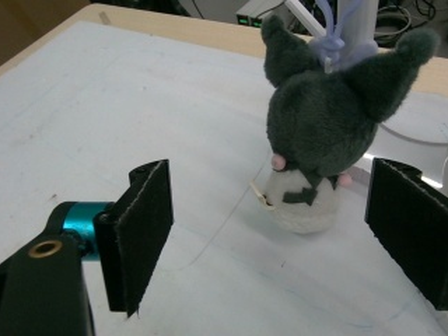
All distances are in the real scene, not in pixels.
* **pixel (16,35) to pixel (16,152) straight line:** 61.9 inches
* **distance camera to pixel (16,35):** 61.0 inches
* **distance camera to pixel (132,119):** 13.2 inches
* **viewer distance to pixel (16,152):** 14.0 inches
